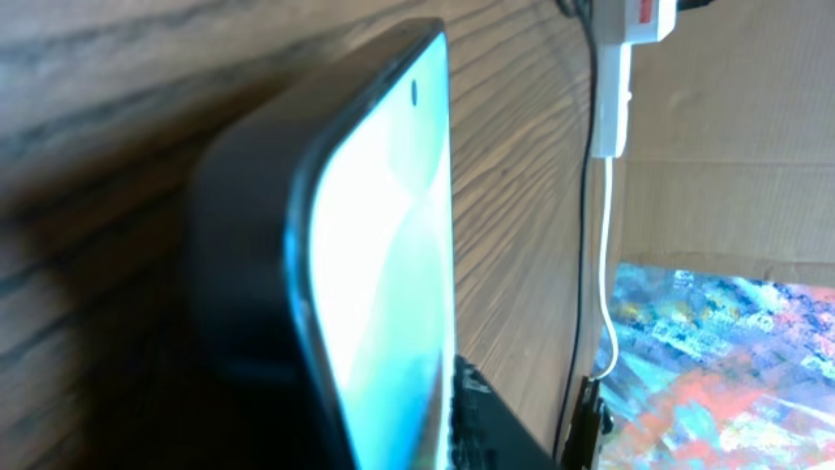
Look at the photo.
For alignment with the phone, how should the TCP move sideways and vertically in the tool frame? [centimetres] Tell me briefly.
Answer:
1.2 centimeters left and 3.9 centimeters up in the gripper's frame.
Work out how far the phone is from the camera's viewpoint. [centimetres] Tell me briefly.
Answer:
Depth: 4.8 centimeters.
